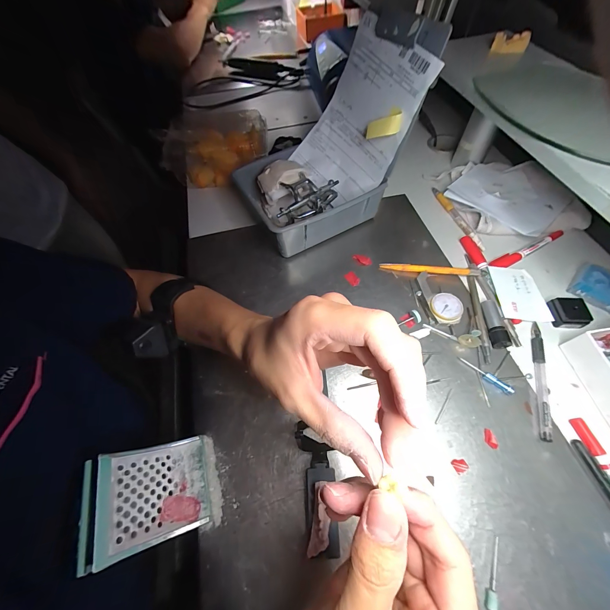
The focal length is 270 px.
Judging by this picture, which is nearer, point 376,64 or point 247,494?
point 247,494

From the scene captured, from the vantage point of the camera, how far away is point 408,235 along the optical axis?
40.8 centimetres

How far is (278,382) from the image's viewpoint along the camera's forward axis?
6.01 inches

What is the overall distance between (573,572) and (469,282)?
0.287 meters

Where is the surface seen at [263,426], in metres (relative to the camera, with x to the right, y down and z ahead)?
(-0.044, 0.129, 0.286)

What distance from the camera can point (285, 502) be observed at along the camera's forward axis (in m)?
0.252

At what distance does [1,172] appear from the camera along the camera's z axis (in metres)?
0.512

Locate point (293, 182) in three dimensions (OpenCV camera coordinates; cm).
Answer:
(-1.6, -17.6, 38.7)

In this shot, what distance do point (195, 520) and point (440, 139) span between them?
711 mm

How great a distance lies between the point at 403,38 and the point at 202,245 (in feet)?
1.202

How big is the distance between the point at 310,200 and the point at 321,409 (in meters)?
0.298

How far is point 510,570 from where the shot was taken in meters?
0.222

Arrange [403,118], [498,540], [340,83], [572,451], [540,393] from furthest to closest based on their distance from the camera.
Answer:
[340,83] > [403,118] > [540,393] > [572,451] > [498,540]

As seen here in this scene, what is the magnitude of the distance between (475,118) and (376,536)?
0.550 meters

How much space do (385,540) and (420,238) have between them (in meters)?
0.380

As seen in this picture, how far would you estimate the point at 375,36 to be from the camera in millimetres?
335

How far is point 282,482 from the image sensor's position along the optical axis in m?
0.260

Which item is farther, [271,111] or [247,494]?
[271,111]

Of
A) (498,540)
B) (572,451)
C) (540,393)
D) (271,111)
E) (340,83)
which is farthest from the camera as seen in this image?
(271,111)

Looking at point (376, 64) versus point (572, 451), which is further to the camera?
point (376, 64)

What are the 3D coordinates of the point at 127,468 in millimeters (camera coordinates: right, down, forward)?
(-154, 142, 235)

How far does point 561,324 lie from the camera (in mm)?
326

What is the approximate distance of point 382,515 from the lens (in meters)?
0.114
